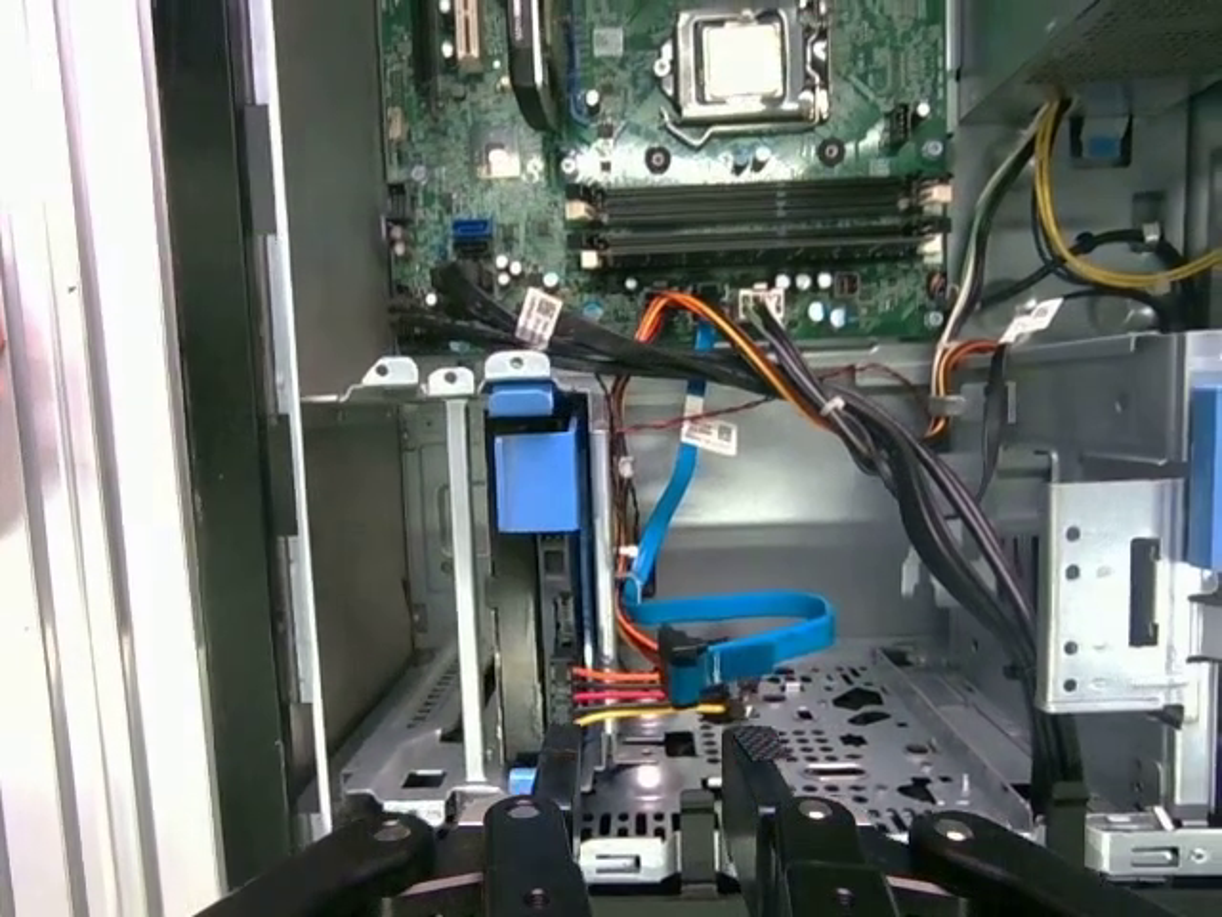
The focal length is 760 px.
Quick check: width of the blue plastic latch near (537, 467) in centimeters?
Around 2.2 cm, I'd say.

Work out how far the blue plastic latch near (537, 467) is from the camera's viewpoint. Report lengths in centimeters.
Close to 20.2 cm.

